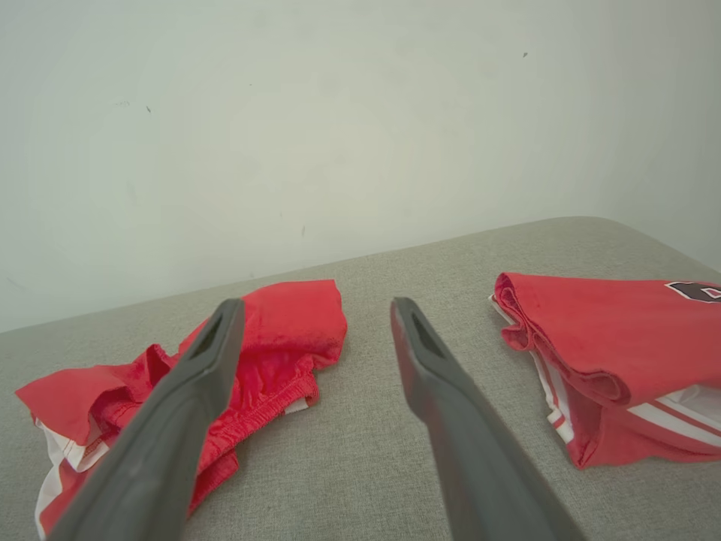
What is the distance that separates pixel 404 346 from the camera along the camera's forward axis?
0.09m

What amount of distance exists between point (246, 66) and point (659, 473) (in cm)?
60.1

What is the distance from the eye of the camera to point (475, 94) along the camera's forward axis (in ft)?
1.82

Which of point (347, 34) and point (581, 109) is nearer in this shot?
point (347, 34)

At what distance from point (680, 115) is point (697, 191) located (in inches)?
5.81

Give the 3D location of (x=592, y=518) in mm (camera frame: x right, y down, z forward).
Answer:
(124, 134, 203)

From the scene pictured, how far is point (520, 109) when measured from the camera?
57.1cm

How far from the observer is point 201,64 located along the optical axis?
500 millimetres

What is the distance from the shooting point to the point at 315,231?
631 mm

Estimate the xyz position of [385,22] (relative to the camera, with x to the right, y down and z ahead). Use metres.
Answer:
(0.035, -0.342, 0.503)

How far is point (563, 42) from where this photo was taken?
536mm

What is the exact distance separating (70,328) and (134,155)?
27.5cm

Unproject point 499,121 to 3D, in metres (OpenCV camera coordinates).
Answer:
(0.211, -0.228, 0.576)

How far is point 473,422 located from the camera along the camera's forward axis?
7.3cm

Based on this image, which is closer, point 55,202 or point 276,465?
point 276,465

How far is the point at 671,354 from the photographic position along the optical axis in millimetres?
208

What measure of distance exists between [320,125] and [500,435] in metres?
0.55

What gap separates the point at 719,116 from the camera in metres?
0.60

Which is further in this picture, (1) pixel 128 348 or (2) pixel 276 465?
(1) pixel 128 348

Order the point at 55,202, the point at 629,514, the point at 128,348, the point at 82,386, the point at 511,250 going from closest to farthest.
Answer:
the point at 629,514 → the point at 82,386 → the point at 128,348 → the point at 511,250 → the point at 55,202

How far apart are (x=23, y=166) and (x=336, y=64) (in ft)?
1.71

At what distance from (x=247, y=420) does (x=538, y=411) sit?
0.640 ft

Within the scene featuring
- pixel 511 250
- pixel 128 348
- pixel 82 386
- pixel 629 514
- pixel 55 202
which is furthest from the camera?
pixel 55 202
